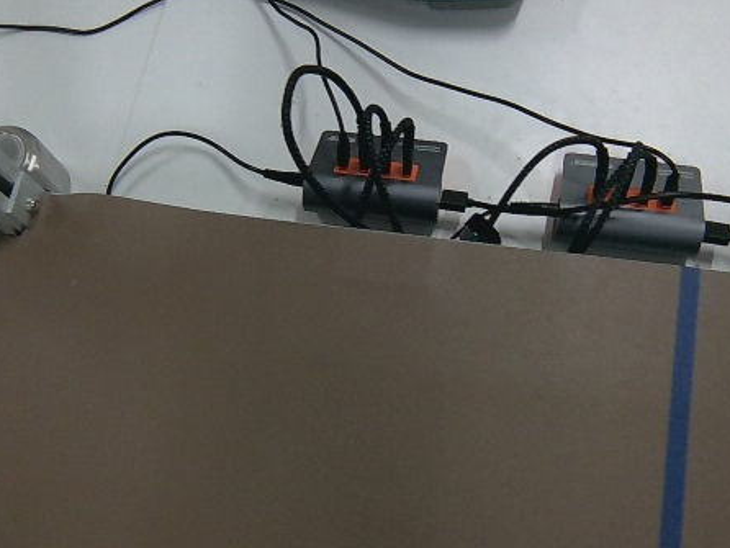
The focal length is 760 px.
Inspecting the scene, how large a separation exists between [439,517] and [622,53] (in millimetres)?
393

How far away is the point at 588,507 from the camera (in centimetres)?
37.0

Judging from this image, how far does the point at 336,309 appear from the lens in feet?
1.365

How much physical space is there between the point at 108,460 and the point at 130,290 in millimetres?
94

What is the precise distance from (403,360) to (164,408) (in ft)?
0.427

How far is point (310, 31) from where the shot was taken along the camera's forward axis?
612 mm

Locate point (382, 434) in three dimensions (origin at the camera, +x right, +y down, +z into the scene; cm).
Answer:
(0.9, 8.4, 39.0)

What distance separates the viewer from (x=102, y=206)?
445 mm

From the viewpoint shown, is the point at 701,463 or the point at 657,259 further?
the point at 657,259

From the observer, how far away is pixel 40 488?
0.394 meters

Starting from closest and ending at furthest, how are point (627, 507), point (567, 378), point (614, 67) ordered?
point (627, 507) < point (567, 378) < point (614, 67)

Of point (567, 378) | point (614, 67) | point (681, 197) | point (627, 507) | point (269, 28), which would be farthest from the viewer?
point (269, 28)

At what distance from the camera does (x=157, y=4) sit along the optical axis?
634mm

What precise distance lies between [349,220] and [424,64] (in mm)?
170

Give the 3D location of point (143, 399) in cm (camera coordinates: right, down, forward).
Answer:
(-11.9, 6.8, 40.6)

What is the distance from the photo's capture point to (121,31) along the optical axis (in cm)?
62.7

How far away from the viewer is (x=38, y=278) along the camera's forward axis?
1.426ft

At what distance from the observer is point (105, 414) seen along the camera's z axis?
40.5cm

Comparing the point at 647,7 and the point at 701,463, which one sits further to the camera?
the point at 647,7

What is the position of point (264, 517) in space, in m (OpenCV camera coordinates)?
(-0.051, 0.124, 0.380)

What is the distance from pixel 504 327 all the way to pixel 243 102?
0.993 feet

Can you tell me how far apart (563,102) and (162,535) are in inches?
16.14

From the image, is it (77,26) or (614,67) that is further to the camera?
(77,26)
